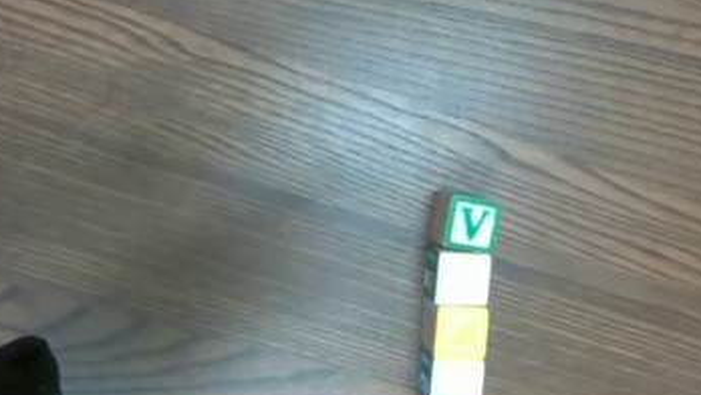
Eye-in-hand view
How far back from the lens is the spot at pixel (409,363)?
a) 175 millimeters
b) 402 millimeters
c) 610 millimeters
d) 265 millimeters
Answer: b) 402 millimeters
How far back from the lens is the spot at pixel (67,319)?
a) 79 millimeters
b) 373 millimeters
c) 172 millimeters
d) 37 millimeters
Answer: b) 373 millimeters
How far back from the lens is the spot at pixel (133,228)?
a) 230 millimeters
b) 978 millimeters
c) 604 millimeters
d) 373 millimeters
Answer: d) 373 millimeters
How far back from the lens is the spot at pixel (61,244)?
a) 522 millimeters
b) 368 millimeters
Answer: b) 368 millimeters
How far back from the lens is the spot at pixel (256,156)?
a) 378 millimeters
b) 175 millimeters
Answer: a) 378 millimeters
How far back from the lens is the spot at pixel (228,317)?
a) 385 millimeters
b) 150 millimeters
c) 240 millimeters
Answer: a) 385 millimeters
